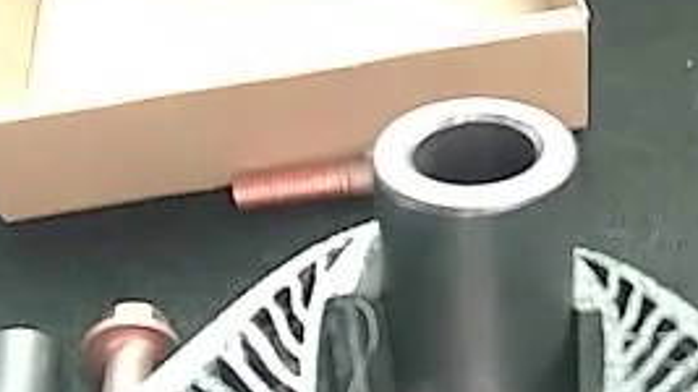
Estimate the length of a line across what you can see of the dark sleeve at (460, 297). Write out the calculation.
Real size ≈ 1.9 cm
Edges: (380, 297), (571, 297)
Apparent size = 571 − 380 = 191 px
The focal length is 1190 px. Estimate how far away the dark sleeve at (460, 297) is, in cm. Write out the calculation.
Depth = focal length × real size ÷ apparent size = 1190 × 1.9 ÷ 191 = 11.8 cm
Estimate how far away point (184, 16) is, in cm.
34.8
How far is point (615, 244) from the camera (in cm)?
30.0
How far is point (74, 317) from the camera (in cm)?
28.9
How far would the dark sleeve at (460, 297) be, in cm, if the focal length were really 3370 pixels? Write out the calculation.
Depth = focal length × real size ÷ apparent size = 3370 × 1.9 ÷ 191 = 33.5 cm
